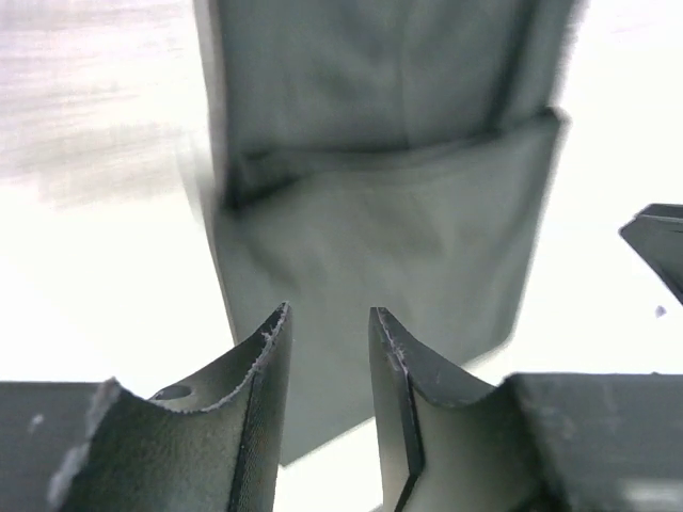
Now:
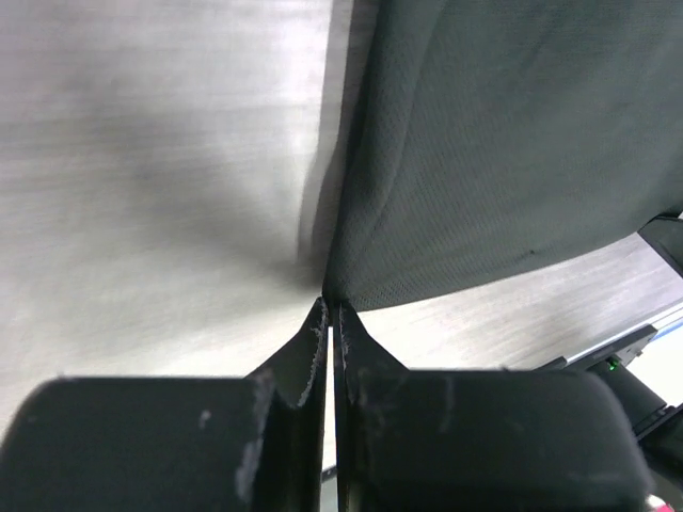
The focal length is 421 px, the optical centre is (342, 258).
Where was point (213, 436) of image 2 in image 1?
on the gripper
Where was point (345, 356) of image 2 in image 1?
on the gripper
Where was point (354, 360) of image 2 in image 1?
on the gripper
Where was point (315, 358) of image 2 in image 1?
on the gripper
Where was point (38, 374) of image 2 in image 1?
out of view
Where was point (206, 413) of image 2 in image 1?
on the gripper
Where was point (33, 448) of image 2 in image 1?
on the gripper
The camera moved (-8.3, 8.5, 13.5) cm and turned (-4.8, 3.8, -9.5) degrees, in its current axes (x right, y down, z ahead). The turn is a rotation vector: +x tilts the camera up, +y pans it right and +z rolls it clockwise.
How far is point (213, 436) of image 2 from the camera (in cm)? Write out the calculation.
In image 1: it moves with the camera, so can't triangulate
Depth by eye ≈ 3.1 cm
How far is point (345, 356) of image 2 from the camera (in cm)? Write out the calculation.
In image 1: it moves with the camera, so can't triangulate
Depth by eye ≈ 9.4 cm
